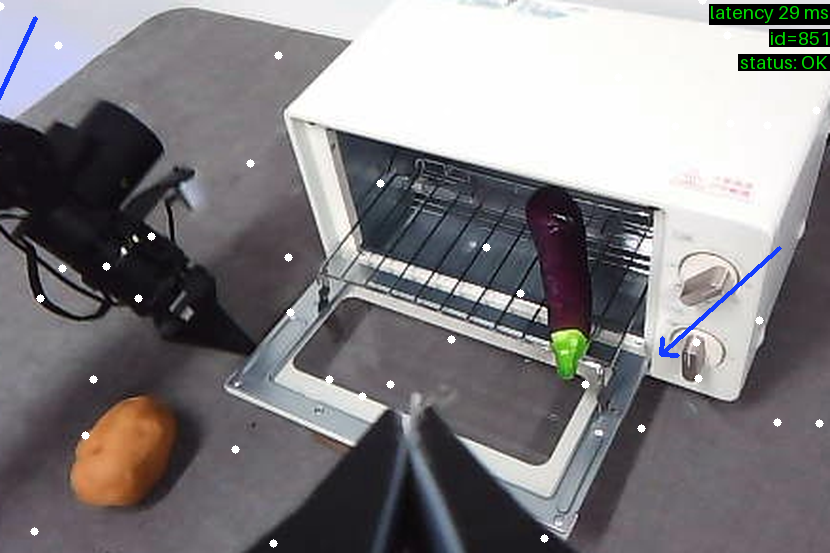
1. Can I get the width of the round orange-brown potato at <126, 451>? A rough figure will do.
3 inches.
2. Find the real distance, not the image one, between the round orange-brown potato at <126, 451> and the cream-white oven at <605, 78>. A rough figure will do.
18 inches.
